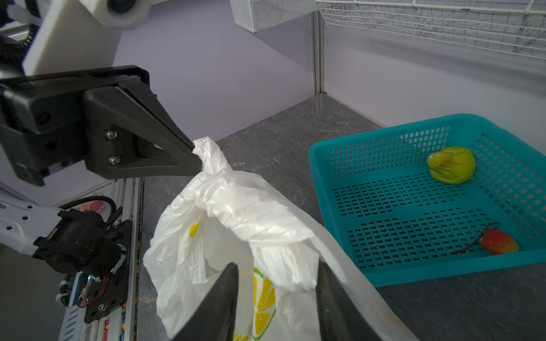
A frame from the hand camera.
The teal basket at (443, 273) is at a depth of 22.5 cm.
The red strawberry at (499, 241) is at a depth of 29.5 cm.
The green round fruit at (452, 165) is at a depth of 37.2 cm.
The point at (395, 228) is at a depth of 36.9 cm.
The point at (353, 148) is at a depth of 41.9 cm.
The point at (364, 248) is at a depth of 35.6 cm.
